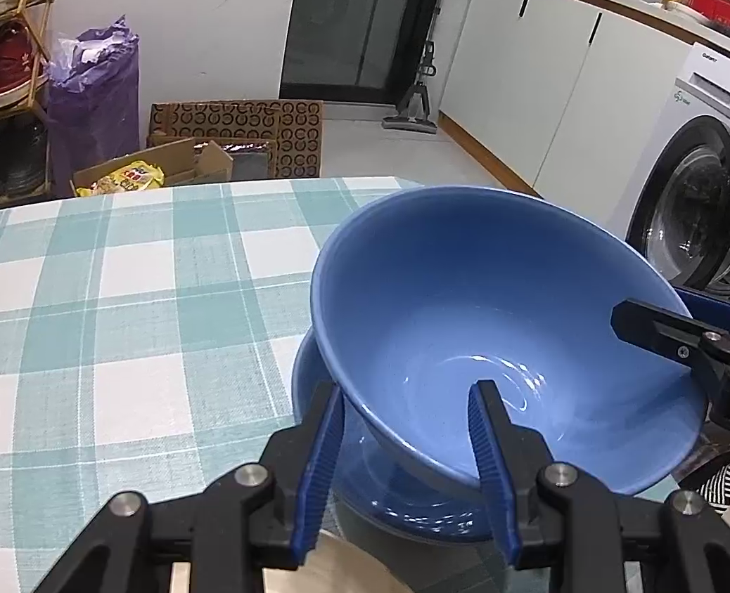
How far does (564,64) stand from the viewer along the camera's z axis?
1244mm

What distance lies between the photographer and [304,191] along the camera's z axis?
529 millimetres

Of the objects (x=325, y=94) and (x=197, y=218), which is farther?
(x=325, y=94)

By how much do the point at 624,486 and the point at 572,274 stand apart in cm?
12.9

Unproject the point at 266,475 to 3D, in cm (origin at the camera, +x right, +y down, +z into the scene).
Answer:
(-2.0, 3.6, 8.0)

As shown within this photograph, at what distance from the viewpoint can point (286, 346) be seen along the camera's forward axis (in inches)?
13.73

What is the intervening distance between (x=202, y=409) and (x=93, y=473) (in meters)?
0.097

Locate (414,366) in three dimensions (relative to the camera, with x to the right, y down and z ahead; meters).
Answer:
(0.024, 0.034, 0.208)

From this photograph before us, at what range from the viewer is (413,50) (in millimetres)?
1749

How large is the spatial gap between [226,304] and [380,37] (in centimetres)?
178.6

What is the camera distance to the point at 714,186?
28.91 inches

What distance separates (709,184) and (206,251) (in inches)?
41.09

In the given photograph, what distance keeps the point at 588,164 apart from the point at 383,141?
0.903m

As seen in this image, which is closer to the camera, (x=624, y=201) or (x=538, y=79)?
(x=624, y=201)

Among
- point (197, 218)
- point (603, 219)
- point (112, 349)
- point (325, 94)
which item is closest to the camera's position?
point (112, 349)

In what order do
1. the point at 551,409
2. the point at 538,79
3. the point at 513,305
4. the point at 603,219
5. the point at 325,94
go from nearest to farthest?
the point at 551,409
the point at 513,305
the point at 603,219
the point at 538,79
the point at 325,94

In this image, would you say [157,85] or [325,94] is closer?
[157,85]

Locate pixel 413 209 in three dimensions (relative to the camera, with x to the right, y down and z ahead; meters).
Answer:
(0.024, -0.043, 0.209)

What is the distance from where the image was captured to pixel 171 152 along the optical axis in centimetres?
86.9

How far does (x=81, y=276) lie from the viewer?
35.7 centimetres

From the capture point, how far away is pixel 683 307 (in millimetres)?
162

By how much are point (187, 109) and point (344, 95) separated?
102.5 cm

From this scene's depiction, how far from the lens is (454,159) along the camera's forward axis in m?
1.817
